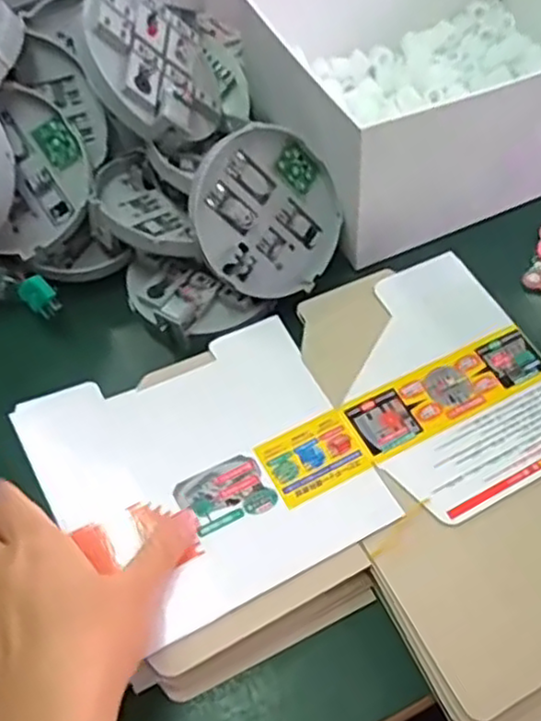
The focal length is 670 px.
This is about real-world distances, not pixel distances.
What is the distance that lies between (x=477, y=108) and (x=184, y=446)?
40.0 centimetres

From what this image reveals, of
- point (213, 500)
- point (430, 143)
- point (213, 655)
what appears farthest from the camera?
point (430, 143)

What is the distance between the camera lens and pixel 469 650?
332mm

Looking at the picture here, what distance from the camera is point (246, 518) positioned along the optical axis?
374mm

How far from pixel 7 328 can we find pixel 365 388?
0.836 feet

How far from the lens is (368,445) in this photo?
0.395 metres

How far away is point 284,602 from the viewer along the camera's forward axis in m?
0.352

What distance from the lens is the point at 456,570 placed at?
1.160 feet

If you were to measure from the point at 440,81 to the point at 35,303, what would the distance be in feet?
1.237

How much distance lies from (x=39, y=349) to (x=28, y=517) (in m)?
0.183

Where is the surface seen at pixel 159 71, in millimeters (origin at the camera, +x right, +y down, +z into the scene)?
(-69, -186, 490)

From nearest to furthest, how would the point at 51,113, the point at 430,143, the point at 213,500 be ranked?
1. the point at 213,500
2. the point at 51,113
3. the point at 430,143

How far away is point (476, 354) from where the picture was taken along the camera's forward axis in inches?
16.96

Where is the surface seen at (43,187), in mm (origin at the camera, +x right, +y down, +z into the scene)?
(-150, -113, 501)

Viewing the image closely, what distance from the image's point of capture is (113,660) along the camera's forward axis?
29.4 centimetres

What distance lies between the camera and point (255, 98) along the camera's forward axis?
0.572 meters

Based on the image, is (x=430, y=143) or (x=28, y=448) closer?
(x=28, y=448)

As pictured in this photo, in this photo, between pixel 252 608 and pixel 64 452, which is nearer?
pixel 252 608

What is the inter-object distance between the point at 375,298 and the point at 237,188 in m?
0.114

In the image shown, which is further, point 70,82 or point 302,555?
point 70,82

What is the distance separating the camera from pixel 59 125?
49.4 cm

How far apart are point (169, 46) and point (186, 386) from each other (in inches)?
9.43

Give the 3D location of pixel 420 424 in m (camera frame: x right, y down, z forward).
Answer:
(0.091, 0.040, 0.402)
